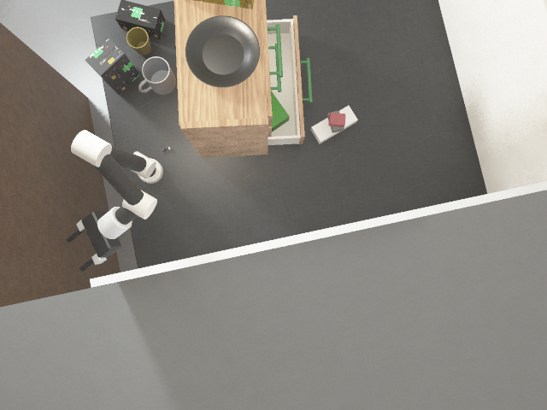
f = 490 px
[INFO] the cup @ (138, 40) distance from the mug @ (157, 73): 0.4 ft.
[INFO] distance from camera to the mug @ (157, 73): 5.3 ft.
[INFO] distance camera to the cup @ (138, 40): 5.3 ft.
